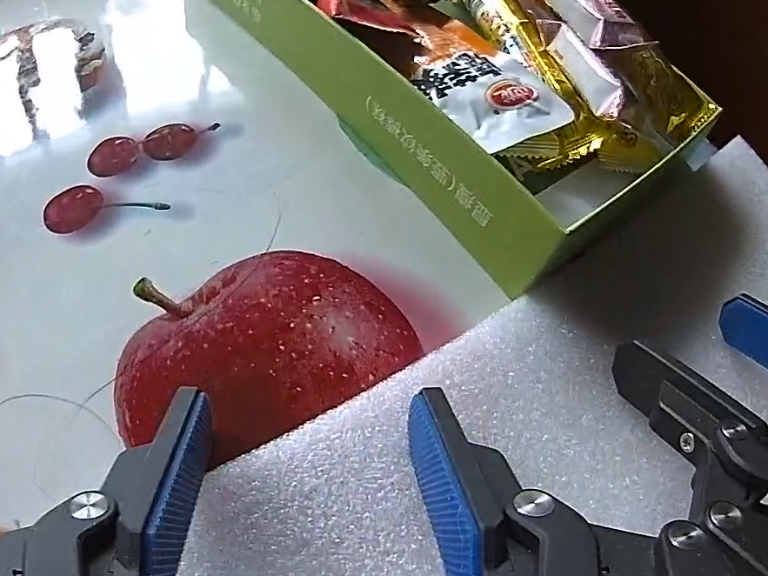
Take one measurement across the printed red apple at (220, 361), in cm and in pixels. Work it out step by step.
True size ≈ 8.0 cm
Endpoints: (115, 411), (378, 288)
Apparent size = √((378 - 115)² + (411 - 288)²) = 290 px
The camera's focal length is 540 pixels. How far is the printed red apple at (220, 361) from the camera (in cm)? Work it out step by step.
Depth = focal length × true size / apparent size = 540 × 8.0 / 290 = 14.9 cm
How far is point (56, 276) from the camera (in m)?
0.146
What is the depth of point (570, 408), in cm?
13.0
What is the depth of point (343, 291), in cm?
15.2
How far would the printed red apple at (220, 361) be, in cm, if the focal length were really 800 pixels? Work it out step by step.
Depth = focal length × true size / apparent size = 800 × 8.0 / 290 = 22.1 cm
